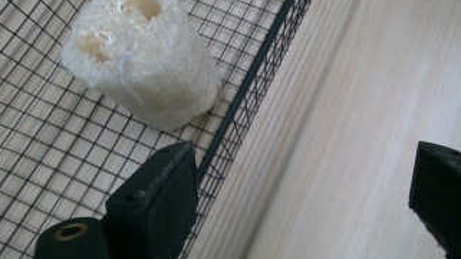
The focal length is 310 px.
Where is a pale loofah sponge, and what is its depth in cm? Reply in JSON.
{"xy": [134, 52], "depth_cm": 13.9}
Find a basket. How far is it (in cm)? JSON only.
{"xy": [62, 144], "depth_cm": 21.3}
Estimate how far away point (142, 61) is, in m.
0.136
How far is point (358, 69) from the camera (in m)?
0.236
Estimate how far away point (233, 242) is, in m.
0.202
